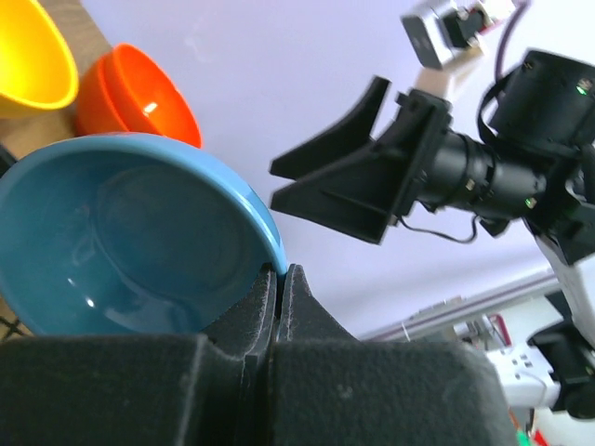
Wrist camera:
### What depth does the camera see pixel [405, 164] at?
Approximately 23.4 centimeters.

### From the camera's point of view, how much farther is pixel [353, 64] than pixel [63, 122]?
Estimated 20.4 centimeters.

### Is the separation between pixel [428, 139] and the camera under 50 centimeters? (Y/N)
Y

### Kindly provide the distance between pixel [428, 139] and pixel [538, 352].
That's roughly 36.5 centimeters.

### Which is farther away in this picture, pixel [262, 339] or pixel [538, 352]?
Pixel [538, 352] is further.

### What's the camera depth reading for pixel [49, 215]?
It's 13.9 centimeters away.

### Compute the norm of the vector from pixel [262, 339] to pixel [63, 122].
Straight line: 33.2 centimeters.

